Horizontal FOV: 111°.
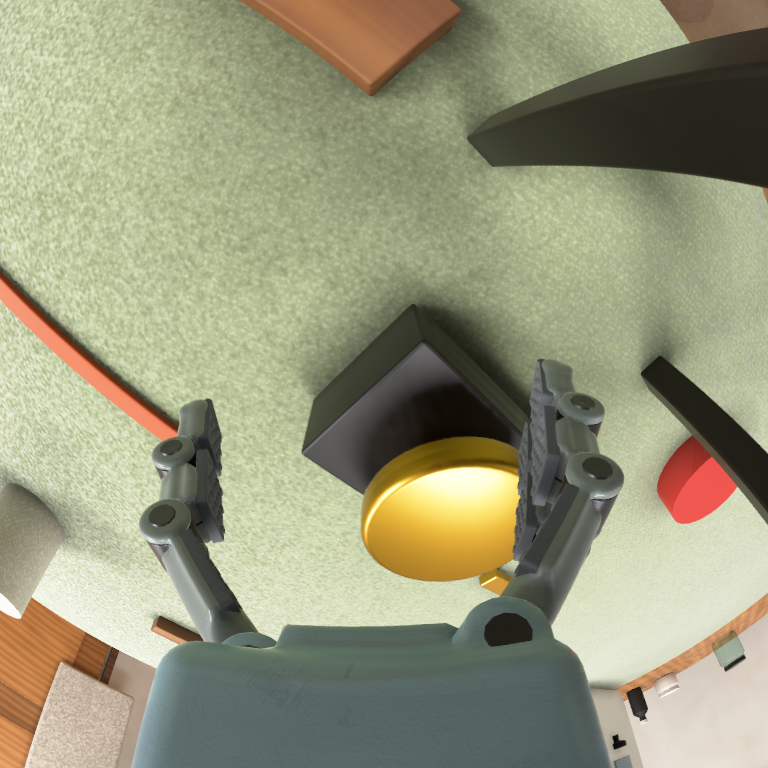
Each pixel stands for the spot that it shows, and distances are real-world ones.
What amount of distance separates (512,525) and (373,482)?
0.226 ft

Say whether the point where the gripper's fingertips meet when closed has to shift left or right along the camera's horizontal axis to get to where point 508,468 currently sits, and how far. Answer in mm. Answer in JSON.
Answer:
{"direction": "right", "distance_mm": 56}

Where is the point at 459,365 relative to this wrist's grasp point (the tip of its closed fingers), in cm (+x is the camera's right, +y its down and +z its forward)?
(4.2, -2.1, 4.9)

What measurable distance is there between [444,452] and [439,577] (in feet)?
0.269

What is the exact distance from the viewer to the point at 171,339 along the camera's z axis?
0.748 feet

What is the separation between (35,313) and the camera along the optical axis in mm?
204

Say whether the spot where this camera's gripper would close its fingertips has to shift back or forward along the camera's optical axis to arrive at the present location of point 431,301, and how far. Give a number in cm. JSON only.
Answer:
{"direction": "forward", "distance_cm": 7.7}

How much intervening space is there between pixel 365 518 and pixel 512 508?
0.066m

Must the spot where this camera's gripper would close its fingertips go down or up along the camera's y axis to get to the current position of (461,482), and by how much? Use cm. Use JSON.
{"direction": "down", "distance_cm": 2.8}

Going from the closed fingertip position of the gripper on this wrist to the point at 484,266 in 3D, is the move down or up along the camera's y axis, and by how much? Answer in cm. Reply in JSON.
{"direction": "up", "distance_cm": 7.8}

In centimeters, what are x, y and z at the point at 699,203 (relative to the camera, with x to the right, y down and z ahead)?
(20.9, -12.0, 18.6)

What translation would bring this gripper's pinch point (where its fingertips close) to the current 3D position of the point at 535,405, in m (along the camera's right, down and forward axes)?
(0.054, -0.005, -0.022)

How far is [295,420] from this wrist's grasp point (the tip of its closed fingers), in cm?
12.8

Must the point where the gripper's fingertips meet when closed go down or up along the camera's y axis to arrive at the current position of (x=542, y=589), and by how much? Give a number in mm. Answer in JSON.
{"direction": "down", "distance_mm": 25}

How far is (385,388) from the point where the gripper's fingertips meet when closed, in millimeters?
42

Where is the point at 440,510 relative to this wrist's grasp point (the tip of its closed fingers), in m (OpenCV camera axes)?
(0.029, 0.043, 0.019)

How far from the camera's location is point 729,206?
18.4 cm

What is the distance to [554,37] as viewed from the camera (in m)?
0.143

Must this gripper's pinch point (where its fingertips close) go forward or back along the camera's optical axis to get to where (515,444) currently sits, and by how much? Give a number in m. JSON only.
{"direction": "forward", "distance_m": 0.060}

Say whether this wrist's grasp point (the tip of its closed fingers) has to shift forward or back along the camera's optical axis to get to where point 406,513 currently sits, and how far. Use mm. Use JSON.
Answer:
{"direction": "forward", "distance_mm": 19}
